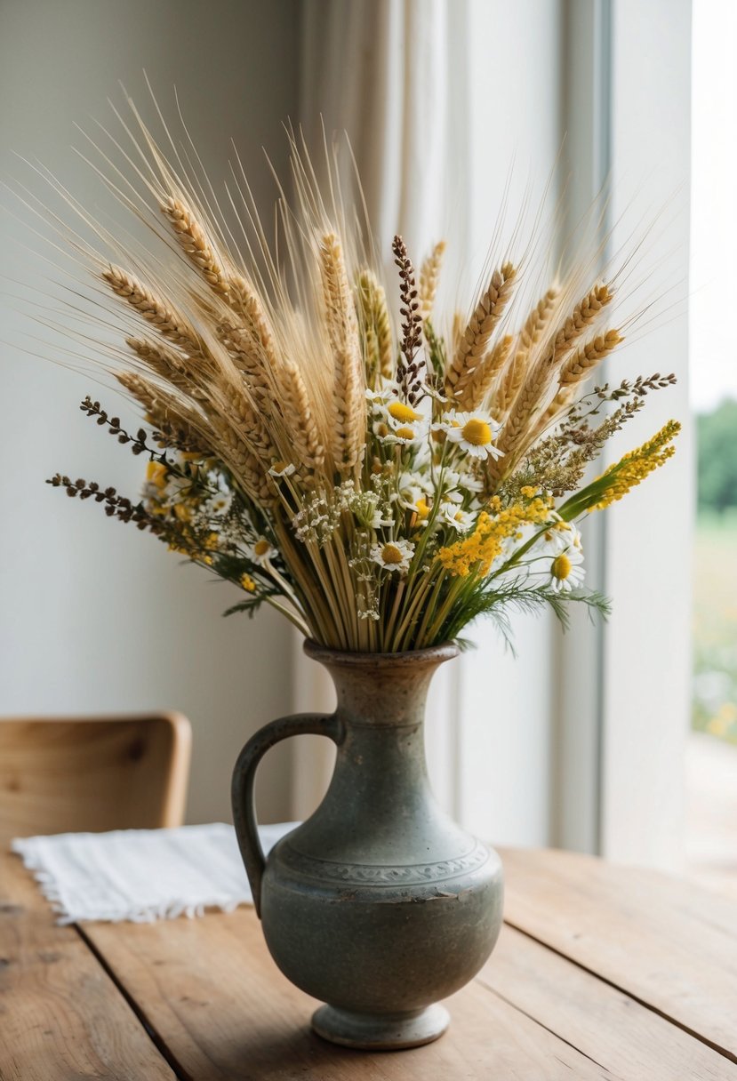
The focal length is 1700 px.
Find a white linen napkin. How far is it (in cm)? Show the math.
Location: (143, 871)
Endpoints: (35, 876), (299, 824)
Apparent size = sqrt((299 - 35)^2 + (876 - 824)^2) = 269 px
True size ≈ 21.8 cm
Distance from the camera = focal length * true size / apparent size = 1700 * 21.8 / 269 = 137.8 cm
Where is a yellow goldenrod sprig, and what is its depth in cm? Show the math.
Location: (494, 533)
Endpoints: (445, 569), (546, 496)
Apparent size = sqrt((546 - 445)^2 + (569 - 496)^2) = 125 px
True size ≈ 7.1 cm
Distance from the camera = focal length * true size / apparent size = 1700 * 7.1 / 125 = 96.6 cm
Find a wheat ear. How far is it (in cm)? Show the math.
Location: (344, 356)
Endpoints: (332, 233), (352, 468)
Apparent size = sqrt((352 - 332)^2 + (468 - 233)^2) = 236 px
True size ≈ 13.7 cm
Distance from the camera = focal length * true size / apparent size = 1700 * 13.7 / 236 = 98.7 cm
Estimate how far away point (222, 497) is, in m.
1.06
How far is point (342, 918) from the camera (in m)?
0.99
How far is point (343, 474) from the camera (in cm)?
100.4
